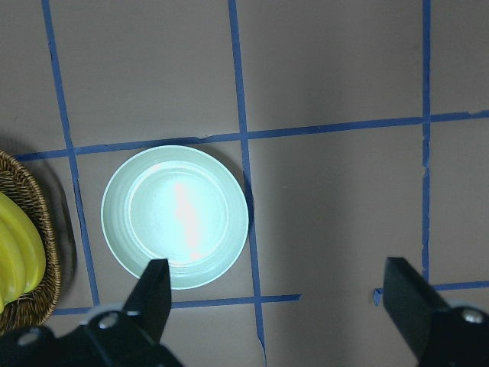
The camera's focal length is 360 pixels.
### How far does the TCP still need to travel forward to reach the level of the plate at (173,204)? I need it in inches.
about 12.5 in

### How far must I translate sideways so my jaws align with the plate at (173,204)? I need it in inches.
4.8 in left

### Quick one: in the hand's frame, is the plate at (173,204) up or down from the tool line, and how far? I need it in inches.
2.3 in down

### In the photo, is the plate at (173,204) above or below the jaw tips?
above

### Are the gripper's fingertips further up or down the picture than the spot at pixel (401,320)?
up

